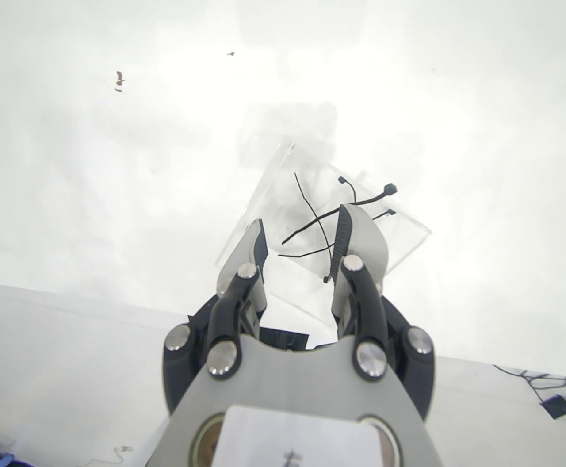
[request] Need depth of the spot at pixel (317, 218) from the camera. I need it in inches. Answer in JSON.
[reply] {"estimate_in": 6.3}
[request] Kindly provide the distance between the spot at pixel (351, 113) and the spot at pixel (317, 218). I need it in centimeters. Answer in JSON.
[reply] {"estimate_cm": 7.7}
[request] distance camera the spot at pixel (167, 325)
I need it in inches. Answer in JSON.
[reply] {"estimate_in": 49.9}
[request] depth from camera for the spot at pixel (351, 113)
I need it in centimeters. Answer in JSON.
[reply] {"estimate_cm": 12.6}
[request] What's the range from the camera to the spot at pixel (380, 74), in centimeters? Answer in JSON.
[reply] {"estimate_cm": 11.6}
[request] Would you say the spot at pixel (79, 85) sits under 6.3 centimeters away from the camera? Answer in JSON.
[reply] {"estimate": false}
